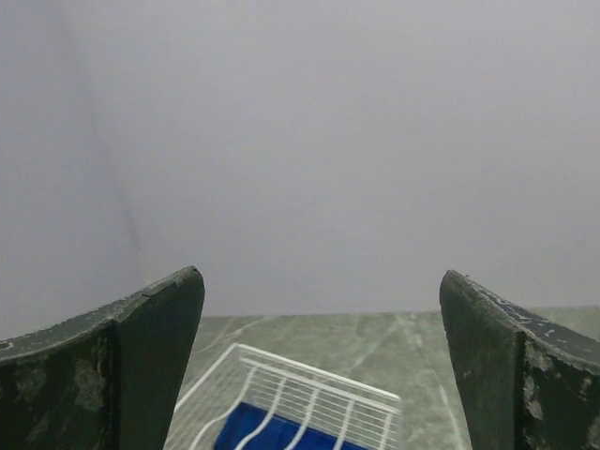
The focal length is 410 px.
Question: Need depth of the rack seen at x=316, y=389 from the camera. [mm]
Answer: Its depth is about 426 millimeters.

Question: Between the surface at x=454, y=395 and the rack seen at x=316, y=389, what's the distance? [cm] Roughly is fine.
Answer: The distance is about 24 centimeters.

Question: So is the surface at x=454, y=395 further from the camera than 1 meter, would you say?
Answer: no

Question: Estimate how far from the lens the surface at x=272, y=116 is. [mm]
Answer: The surface at x=272, y=116 sits about 610 millimeters away.

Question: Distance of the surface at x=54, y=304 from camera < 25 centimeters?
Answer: no

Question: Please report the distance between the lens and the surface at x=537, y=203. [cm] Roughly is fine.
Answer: The camera is 60 centimeters from the surface at x=537, y=203.

